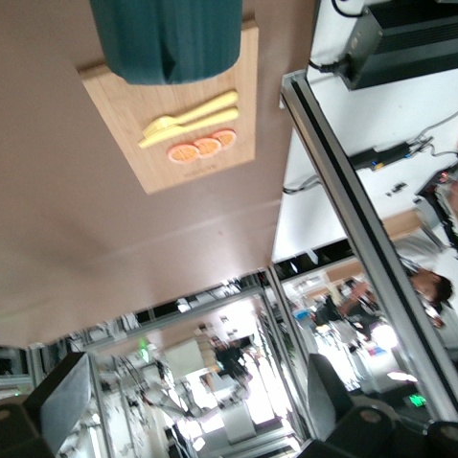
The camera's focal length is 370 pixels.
The cup at pixel column 166, row 39 lies to the gripper's left.
Projected onto the approach axis, the distance from the fingertips to the cup at pixel column 166, row 39 comes to 15 millimeters.
